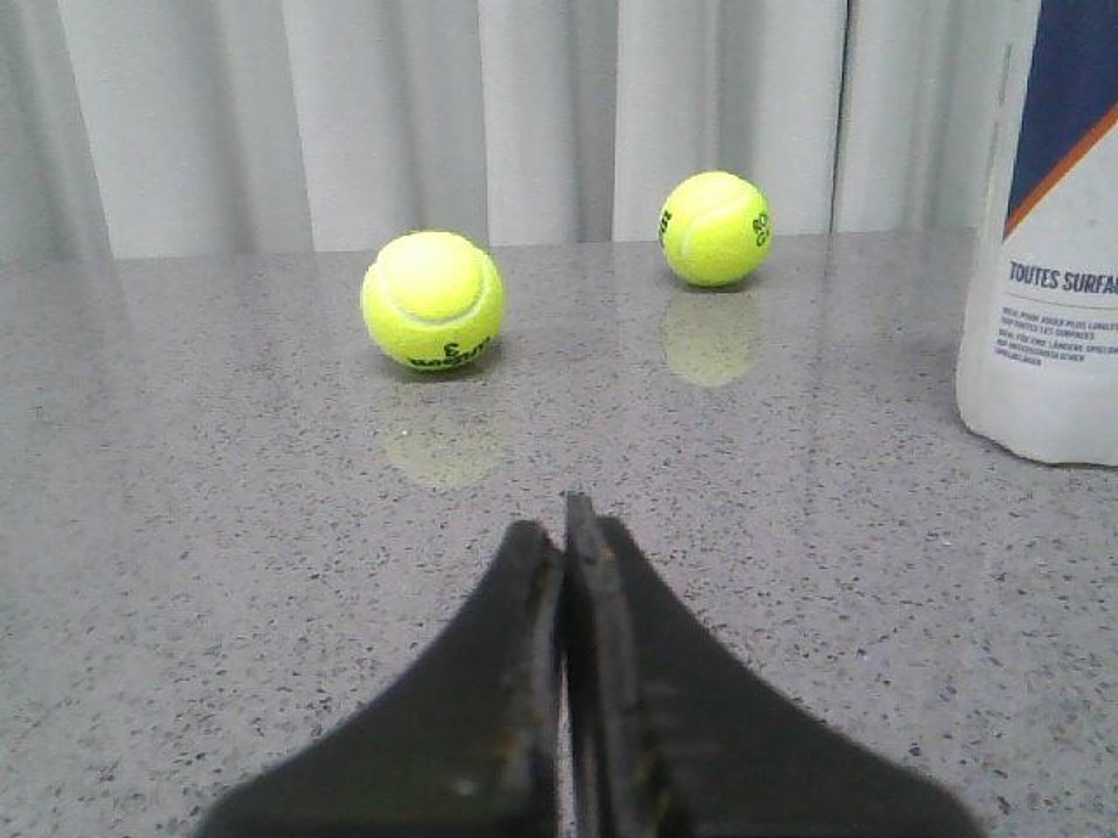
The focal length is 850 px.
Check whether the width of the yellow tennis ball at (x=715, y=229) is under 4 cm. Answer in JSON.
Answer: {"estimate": false}
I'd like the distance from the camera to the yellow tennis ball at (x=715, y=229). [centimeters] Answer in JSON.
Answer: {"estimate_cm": 50.5}
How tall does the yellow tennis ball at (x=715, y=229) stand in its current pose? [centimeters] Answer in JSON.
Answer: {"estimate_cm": 6.4}
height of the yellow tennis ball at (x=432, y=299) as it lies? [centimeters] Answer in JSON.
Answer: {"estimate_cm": 6.5}
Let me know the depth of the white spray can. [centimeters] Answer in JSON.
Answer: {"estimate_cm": 30.7}
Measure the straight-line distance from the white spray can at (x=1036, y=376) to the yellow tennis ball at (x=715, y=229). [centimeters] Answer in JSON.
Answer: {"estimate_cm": 23.0}
